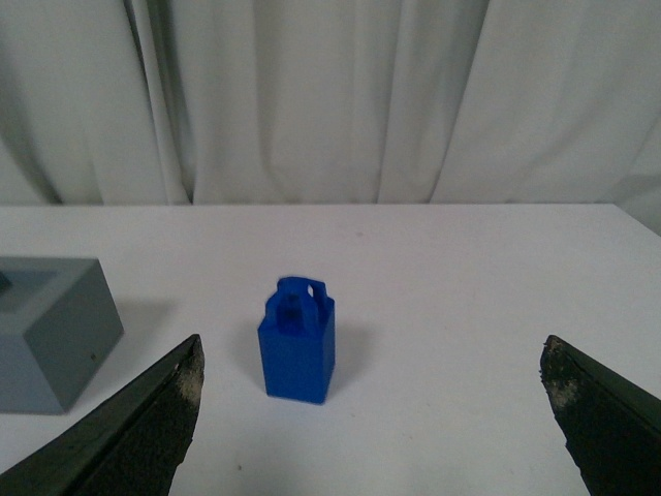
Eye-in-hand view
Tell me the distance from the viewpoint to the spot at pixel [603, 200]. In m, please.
0.591 metres
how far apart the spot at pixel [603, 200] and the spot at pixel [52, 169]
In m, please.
0.796 metres
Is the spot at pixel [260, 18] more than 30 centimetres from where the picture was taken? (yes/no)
Yes
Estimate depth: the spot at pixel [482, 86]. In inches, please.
19.8 inches
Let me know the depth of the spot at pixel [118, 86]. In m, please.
0.506 metres
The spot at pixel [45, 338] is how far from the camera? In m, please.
0.276 metres
